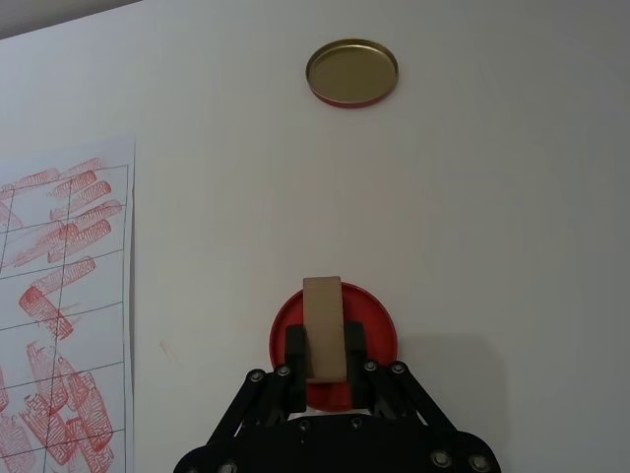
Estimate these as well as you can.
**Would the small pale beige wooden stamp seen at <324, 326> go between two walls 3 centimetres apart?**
Yes.

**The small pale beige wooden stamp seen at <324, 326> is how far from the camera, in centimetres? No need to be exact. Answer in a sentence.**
In camera coordinates, the small pale beige wooden stamp seen at <324, 326> has a depth of 16 centimetres.

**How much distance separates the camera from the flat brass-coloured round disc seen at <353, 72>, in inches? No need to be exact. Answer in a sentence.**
Relative to the camera, the flat brass-coloured round disc seen at <353, 72> sits at a depth of 11 inches.

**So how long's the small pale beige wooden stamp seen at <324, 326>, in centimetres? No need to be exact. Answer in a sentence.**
Tip to tip, the small pale beige wooden stamp seen at <324, 326> measures about 4 centimetres.

